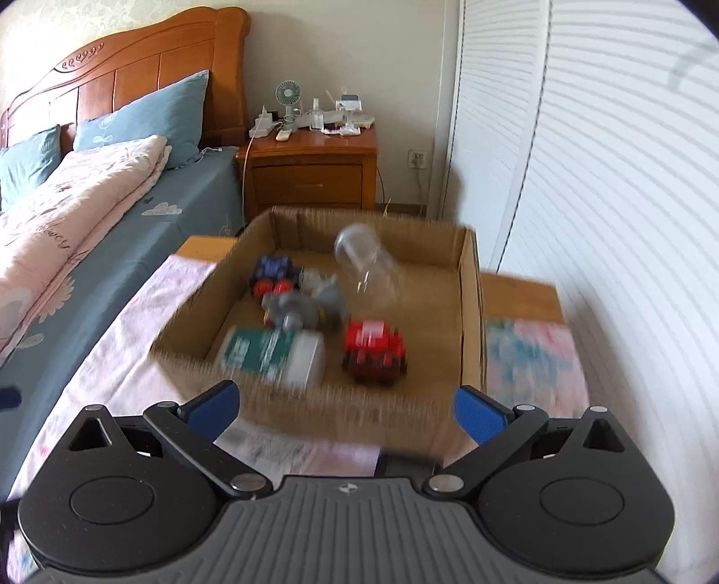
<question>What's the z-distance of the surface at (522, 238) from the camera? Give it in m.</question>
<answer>0.648 meters</answer>
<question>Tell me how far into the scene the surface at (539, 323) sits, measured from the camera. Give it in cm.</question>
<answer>34.9 centimeters</answer>
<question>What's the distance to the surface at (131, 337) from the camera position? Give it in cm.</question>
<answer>34.7 centimeters</answer>
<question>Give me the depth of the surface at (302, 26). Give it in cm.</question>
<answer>97.2 centimeters</answer>
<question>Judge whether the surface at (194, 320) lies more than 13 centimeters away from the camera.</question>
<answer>yes</answer>
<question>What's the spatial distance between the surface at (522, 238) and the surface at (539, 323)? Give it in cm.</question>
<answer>37.8 centimeters</answer>
